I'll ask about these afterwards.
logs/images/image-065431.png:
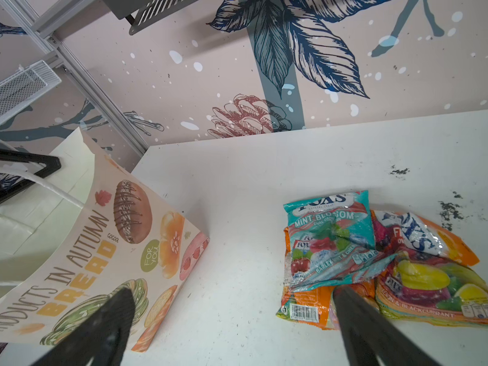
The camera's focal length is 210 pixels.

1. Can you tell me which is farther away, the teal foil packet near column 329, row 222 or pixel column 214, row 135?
pixel column 214, row 135
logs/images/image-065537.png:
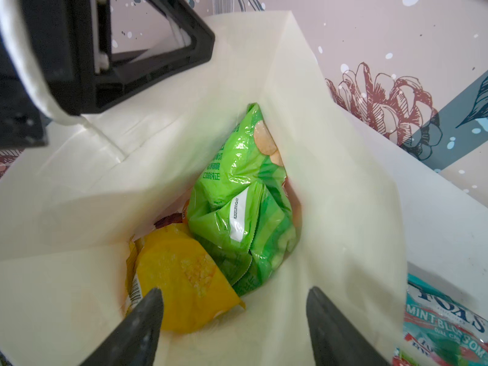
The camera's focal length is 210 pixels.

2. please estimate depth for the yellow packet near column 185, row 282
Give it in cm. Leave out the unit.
20.7
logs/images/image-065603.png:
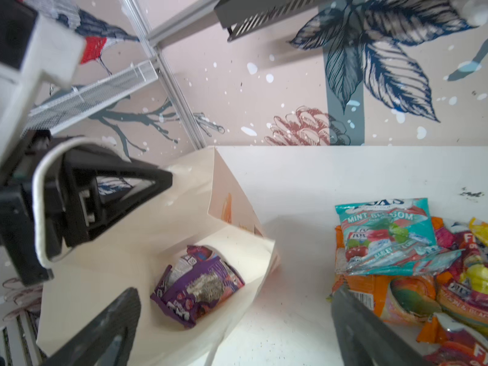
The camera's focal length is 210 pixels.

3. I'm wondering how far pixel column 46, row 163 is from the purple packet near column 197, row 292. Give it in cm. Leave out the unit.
25.4
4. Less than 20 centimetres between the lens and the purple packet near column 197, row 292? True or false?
False.
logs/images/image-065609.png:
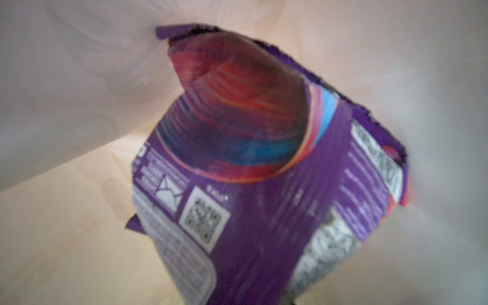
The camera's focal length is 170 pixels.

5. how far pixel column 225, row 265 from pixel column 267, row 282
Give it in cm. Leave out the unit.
1.4
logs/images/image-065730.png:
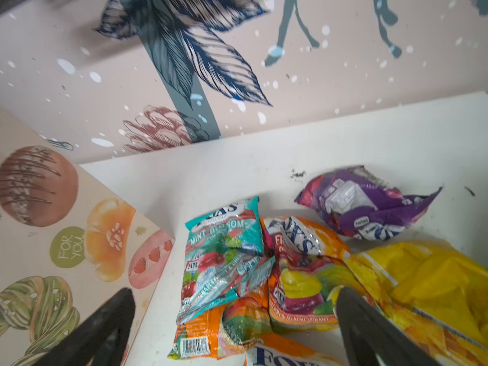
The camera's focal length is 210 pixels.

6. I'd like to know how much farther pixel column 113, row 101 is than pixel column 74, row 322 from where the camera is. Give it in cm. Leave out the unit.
29.1
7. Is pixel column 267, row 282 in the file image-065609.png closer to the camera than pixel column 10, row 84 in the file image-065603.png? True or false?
True.
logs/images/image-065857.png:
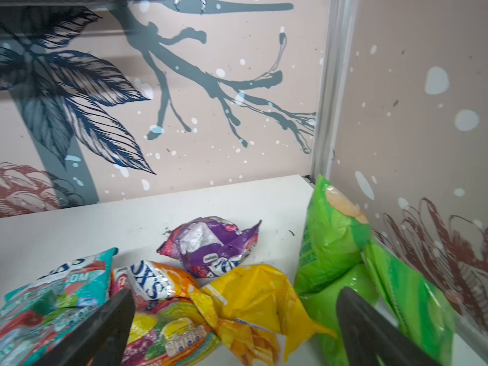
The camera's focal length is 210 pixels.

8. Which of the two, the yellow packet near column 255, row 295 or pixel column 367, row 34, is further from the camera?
pixel column 367, row 34
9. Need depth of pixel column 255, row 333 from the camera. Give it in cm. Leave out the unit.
17.6
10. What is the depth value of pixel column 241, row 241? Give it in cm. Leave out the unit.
27.9
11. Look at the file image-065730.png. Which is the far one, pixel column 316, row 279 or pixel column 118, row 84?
pixel column 118, row 84
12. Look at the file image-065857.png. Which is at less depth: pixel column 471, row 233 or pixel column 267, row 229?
pixel column 471, row 233
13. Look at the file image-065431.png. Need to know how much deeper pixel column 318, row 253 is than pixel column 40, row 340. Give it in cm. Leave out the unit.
9.3
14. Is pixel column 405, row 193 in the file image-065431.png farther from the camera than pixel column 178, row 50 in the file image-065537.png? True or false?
True.
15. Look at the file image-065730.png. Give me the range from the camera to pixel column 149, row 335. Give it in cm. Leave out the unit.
28.7
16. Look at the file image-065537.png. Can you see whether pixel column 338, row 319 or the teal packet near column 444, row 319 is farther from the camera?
teal packet near column 444, row 319
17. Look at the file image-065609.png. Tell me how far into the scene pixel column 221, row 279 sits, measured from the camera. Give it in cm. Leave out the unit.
5.2
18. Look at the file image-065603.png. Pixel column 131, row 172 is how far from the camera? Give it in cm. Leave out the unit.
16.2
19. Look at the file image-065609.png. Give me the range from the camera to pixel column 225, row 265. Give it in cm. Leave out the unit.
4.5
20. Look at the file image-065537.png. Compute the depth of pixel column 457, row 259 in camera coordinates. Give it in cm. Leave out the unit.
37.2
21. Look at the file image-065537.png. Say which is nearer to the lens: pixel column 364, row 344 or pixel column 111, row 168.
pixel column 364, row 344
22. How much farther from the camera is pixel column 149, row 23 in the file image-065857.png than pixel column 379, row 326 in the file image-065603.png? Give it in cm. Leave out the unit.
30.5
